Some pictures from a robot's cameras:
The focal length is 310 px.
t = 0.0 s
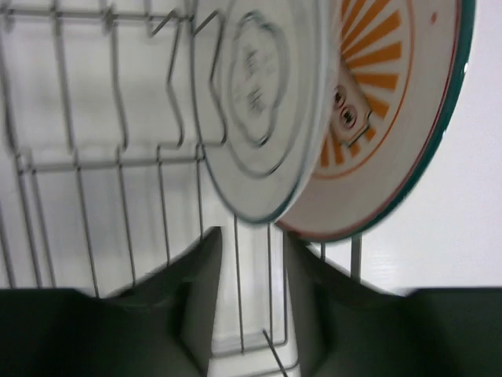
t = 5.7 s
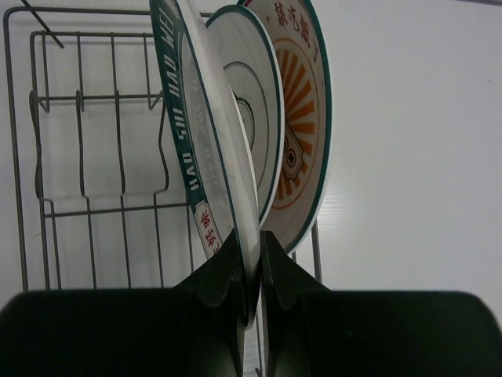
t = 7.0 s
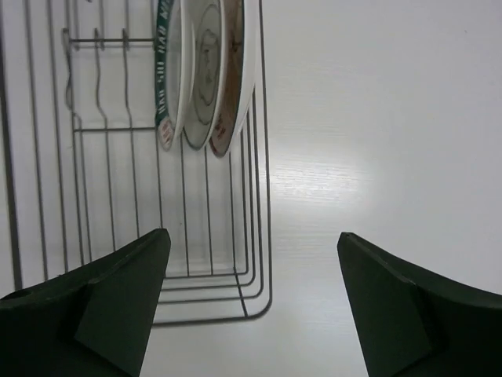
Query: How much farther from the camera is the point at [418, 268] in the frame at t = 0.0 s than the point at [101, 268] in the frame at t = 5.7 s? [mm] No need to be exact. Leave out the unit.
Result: 56
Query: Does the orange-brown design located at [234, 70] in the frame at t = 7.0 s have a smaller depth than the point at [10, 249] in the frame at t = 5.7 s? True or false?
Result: True.
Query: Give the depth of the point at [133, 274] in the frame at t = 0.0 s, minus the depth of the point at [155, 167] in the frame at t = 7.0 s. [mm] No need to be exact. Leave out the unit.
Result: -125
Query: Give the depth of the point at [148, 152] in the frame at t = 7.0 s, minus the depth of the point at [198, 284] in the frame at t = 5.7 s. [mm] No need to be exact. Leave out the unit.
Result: 324
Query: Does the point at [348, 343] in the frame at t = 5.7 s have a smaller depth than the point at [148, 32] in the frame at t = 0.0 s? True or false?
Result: True.
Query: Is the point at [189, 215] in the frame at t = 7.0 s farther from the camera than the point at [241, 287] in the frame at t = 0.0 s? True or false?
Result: True.
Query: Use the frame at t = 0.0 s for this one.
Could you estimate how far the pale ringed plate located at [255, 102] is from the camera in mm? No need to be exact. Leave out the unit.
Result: 180
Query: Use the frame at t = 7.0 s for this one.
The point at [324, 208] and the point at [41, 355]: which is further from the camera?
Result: point at [324, 208]
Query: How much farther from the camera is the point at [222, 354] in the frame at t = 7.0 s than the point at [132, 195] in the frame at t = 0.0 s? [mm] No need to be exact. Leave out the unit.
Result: 156
